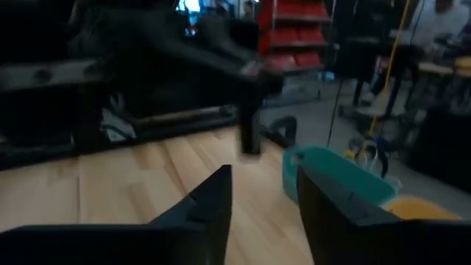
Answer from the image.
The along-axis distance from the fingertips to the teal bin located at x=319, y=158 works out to 28.5 centimetres.
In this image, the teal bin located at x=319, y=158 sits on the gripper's right.
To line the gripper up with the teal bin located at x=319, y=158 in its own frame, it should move 13.3 centimetres to the right and 13.4 centimetres down.
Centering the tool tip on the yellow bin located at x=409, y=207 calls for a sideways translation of 20.7 centimetres to the right.
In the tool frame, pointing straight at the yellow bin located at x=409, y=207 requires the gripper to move down.
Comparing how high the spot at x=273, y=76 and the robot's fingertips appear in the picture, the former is higher.
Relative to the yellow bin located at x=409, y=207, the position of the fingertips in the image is higher.
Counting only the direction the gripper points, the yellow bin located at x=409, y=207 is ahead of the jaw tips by 15.4 centimetres.
